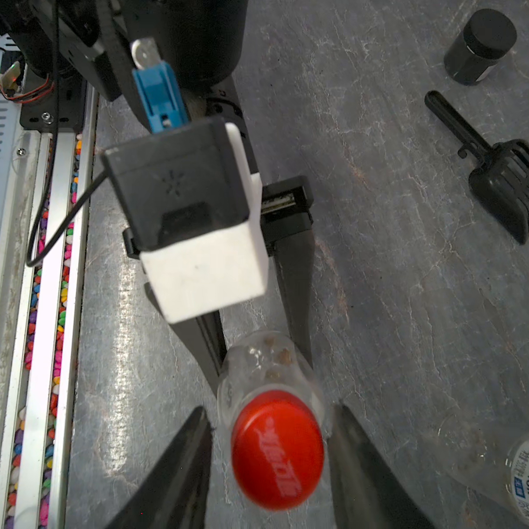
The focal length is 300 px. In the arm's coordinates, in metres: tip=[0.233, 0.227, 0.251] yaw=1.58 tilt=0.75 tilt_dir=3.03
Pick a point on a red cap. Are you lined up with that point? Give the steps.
Red cap: pixel (277, 449)
Where the gripper would land if it went straight down: (270, 426)
Gap right in the image ≈ 0.002 m
Gap up in the image ≈ -0.005 m
Image right, in the arm's axes = (cos(yaw), sin(yaw)) = (cos(1.58), sin(1.58)) = (-0.009, 1.000)
Image up, in the arm's axes = (-sin(yaw), cos(yaw)) = (-1.000, -0.009)
Move = gap right * image right + gap up * image up = 0.002 * (-0.009, 1.000) + (-0.005) * (-1.000, -0.009) = (0.005, 0.002) m
Target = tip + move = (0.233, 0.227) + (0.005, 0.002) = (0.238, 0.229) m
Length of the move = sqrt(0.005^2 + 0.002^2) = 0.005 m
Lined up (within 0.02 m)? 0.005 < 0.02, so yes
